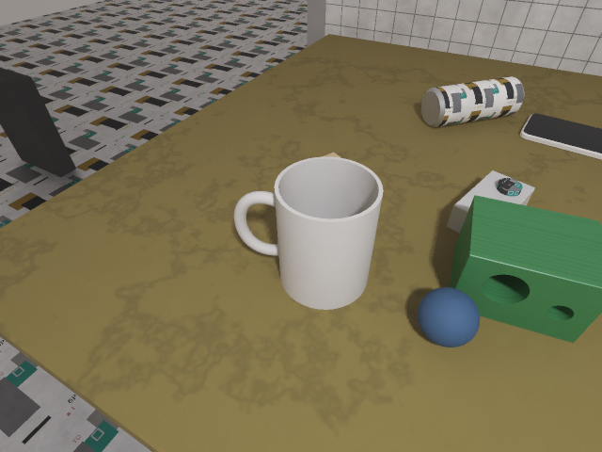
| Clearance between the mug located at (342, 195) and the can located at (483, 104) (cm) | 26.1 cm |
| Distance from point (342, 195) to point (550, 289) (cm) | 16.4 cm |
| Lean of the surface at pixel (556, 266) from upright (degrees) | 90° |
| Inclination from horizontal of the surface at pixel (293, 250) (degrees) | 90° |
